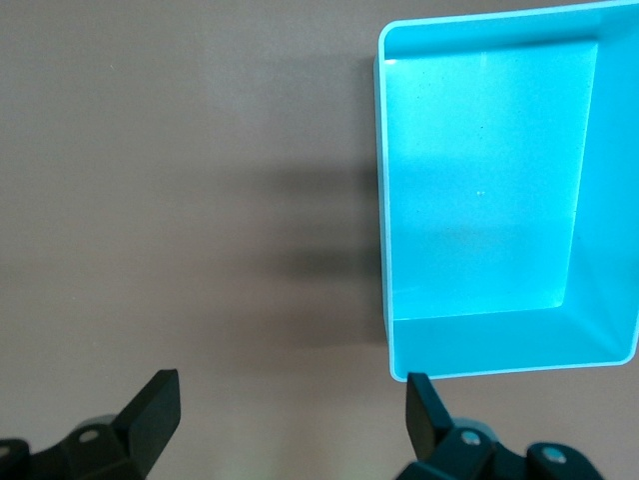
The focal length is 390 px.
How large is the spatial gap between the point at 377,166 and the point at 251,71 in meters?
0.159

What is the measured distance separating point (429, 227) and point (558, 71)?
19.9cm

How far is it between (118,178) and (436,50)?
0.354 metres

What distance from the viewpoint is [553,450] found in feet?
0.315

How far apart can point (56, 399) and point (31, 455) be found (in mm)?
513

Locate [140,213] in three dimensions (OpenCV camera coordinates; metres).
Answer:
(-0.202, -0.031, 0.428)

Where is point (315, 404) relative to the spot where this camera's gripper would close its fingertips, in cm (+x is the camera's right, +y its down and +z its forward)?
(0.2, 15.8, 35.1)

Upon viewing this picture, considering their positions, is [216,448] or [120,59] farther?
[216,448]

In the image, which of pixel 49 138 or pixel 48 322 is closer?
pixel 49 138

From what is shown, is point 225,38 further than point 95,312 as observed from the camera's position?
No

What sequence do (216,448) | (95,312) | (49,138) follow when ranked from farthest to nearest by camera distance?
(216,448)
(95,312)
(49,138)

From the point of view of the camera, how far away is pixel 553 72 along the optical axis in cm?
38.2

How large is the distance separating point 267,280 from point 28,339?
1.029 feet

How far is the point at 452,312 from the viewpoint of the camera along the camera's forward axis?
1.543 ft

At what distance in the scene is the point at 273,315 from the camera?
0.470 metres

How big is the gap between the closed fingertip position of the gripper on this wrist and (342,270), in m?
0.291

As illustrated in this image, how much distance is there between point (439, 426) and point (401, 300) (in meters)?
0.356

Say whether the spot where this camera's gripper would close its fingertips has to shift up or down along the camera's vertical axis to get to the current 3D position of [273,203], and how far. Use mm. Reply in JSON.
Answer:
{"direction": "up", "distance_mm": 102}

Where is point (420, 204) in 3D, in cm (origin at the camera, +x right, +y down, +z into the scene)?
(10.9, -4.1, 42.6)

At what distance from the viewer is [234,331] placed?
0.477 metres

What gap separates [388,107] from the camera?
1.289ft

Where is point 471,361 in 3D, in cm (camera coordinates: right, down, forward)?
(15.4, 12.3, 39.4)

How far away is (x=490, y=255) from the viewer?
0.446 metres

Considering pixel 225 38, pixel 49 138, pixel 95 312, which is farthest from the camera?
pixel 95 312

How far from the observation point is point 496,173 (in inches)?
16.37

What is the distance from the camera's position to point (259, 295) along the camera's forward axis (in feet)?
1.514

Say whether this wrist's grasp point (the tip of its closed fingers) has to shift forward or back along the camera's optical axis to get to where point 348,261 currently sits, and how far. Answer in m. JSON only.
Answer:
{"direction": "forward", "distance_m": 0.285}
